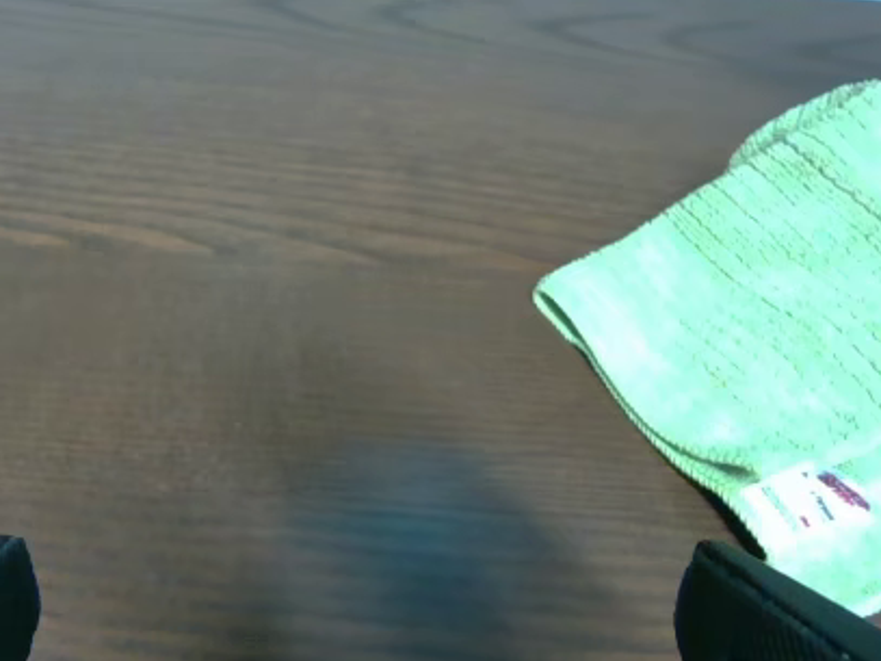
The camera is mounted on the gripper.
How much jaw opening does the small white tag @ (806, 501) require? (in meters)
Just about 0.024 meters.
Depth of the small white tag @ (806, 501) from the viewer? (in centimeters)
It's 24.1 centimeters away.
